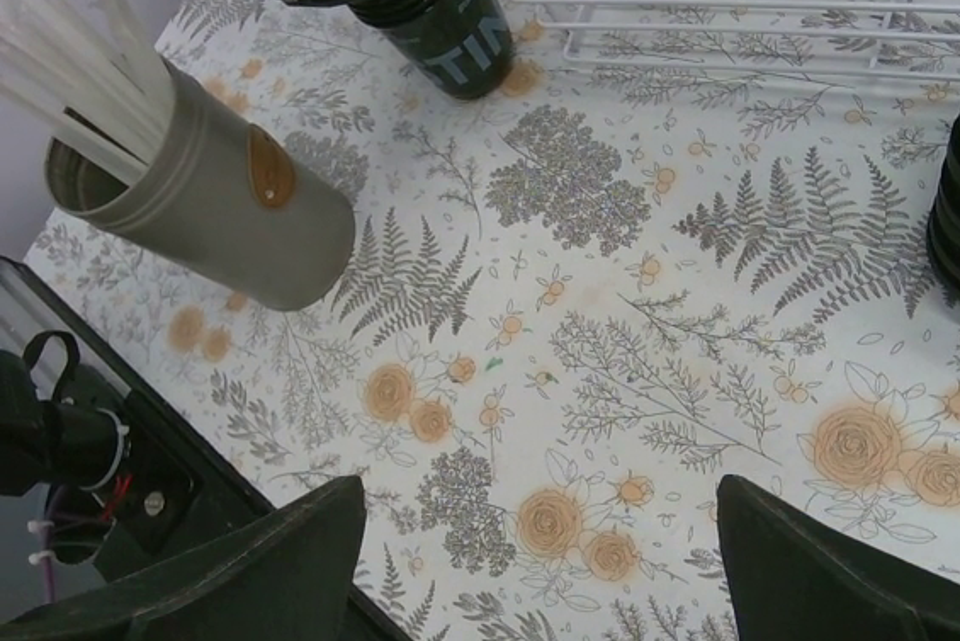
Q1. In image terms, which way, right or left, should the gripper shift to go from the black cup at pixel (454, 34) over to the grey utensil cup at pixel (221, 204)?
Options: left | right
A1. left

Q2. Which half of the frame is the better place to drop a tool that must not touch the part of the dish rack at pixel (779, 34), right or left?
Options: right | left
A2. left

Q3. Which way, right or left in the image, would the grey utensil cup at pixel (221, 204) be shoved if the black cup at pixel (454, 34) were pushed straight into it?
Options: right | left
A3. left

